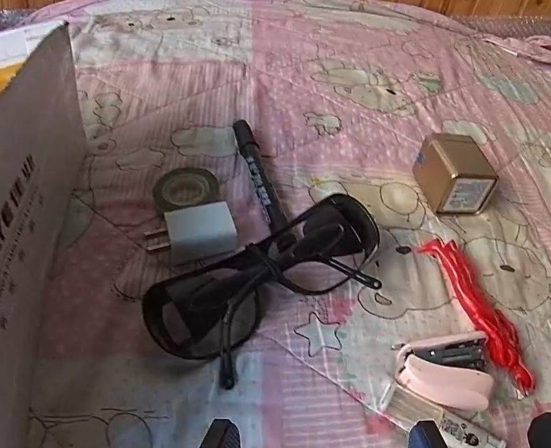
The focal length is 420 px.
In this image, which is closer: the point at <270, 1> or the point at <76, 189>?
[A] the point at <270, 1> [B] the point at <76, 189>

[B]

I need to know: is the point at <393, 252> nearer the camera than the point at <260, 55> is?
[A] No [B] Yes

[B]

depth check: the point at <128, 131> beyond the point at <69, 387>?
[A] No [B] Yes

[B]

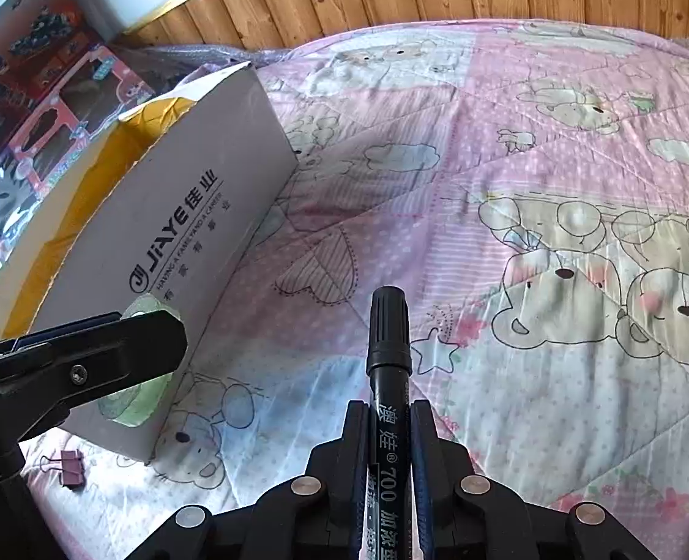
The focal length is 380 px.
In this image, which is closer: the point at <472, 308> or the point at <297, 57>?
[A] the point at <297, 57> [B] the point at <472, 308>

[B]

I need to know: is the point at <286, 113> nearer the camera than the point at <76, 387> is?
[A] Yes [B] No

[B]

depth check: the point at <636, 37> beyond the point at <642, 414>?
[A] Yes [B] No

[A]

